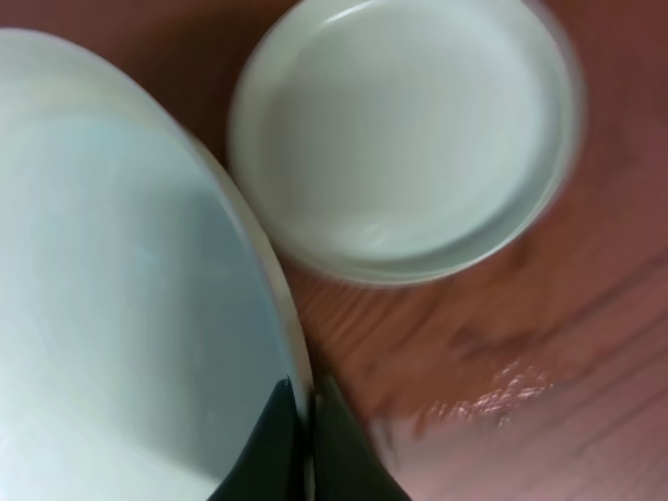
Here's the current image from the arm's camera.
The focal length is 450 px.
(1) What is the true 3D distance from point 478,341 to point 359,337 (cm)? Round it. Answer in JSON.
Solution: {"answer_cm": 6}
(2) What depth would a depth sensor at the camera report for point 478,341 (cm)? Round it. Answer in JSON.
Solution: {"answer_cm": 25}
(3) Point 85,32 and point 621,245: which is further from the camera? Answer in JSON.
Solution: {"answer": "point 85,32"}
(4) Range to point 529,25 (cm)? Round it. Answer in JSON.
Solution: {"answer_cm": 26}
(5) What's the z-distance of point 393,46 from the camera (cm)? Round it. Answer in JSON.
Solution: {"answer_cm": 28}
